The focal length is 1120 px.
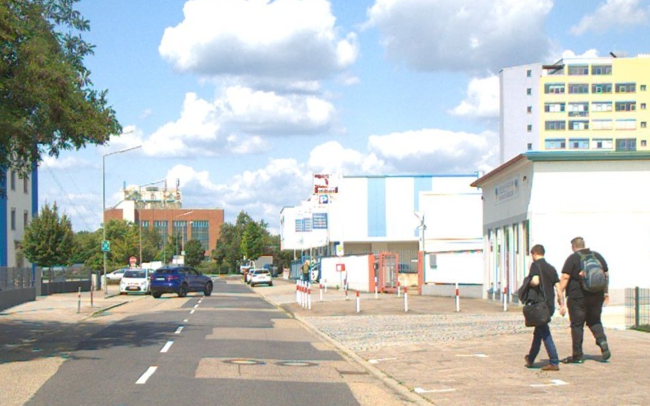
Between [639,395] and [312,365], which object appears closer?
[639,395]

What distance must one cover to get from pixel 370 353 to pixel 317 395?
7136mm

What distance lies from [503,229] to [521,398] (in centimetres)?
2740

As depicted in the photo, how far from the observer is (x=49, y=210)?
77.1m

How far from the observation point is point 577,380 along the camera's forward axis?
50.2 ft

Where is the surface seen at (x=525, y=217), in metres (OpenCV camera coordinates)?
(6.33, 0.45, 35.89)

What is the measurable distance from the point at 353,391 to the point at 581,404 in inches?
132

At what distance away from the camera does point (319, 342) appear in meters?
25.3

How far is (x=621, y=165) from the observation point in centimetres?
3513

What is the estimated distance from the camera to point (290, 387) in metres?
15.5

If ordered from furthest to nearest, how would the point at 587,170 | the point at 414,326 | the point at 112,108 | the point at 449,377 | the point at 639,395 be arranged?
the point at 587,170
the point at 414,326
the point at 112,108
the point at 449,377
the point at 639,395

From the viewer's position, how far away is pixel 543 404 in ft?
42.2

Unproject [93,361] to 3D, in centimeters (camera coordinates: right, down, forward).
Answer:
(-413, 269, 1955)

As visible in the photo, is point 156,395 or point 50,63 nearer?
point 156,395

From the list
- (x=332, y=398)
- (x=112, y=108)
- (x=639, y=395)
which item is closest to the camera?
(x=639, y=395)

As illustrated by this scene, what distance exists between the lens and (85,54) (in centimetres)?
2446

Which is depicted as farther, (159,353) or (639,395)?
(159,353)

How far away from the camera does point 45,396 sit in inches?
549

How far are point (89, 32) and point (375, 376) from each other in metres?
11.0

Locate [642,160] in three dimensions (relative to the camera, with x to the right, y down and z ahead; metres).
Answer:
(9.44, -1.18, 34.16)

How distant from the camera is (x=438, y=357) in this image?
64.5 feet

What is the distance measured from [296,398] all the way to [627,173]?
77.3 ft

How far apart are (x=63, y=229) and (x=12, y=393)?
2474 inches
